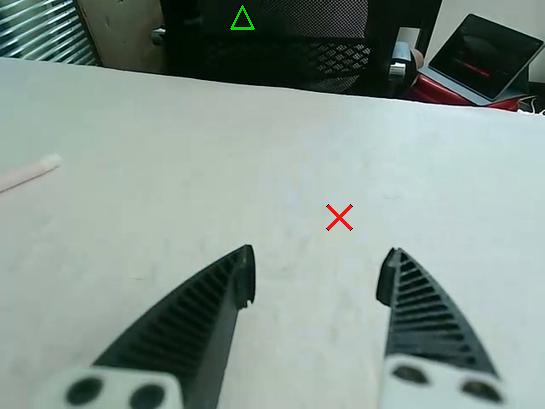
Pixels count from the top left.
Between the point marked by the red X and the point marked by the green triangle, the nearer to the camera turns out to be the point marked by the red X.
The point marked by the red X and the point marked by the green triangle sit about fifty-two centimetres from each other.
